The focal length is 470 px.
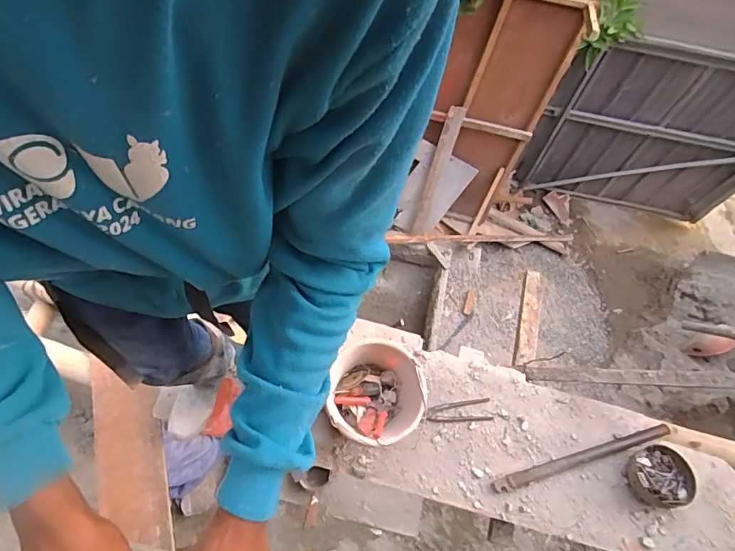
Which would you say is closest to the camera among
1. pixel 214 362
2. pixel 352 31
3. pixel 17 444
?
pixel 352 31

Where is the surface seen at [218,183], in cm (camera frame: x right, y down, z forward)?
(-8.2, -5.1, 25.8)

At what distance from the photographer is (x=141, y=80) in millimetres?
188

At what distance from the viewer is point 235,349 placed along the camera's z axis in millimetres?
1265

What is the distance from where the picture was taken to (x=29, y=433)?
0.32 meters

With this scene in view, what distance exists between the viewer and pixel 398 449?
121.4cm

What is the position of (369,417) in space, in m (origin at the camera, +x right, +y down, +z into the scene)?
(0.004, 0.343, 1.151)

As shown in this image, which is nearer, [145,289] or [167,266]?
[167,266]

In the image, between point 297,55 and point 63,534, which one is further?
point 63,534

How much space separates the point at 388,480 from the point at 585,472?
1.618 ft

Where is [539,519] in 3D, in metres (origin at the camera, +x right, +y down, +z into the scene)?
(0.412, 0.586, 1.164)

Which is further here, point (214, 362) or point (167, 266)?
point (214, 362)

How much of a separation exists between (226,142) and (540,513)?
1.23 m

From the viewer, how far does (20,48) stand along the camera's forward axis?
0.17 meters

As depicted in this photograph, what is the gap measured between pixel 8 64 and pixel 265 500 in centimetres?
32.6

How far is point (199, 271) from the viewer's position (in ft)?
1.20

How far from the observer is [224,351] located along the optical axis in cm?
119.2

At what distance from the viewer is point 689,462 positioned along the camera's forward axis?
120.3cm

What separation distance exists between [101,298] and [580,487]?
3.864 ft

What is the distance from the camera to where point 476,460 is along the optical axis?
1206 mm

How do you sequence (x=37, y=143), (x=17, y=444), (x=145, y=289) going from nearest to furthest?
(x=37, y=143)
(x=17, y=444)
(x=145, y=289)

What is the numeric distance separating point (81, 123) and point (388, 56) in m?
0.14

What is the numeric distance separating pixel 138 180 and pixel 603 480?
1.31m
